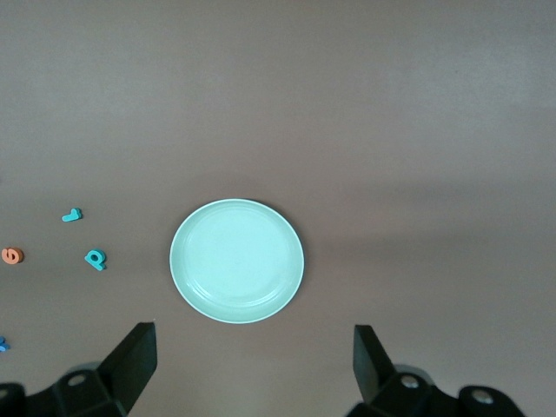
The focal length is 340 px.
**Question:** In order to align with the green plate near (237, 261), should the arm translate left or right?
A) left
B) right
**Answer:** A) left

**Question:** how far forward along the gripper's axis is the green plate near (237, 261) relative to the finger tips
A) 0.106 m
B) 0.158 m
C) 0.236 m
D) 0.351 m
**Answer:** D) 0.351 m

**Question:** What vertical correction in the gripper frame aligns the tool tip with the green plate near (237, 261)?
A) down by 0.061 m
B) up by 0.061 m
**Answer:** A) down by 0.061 m

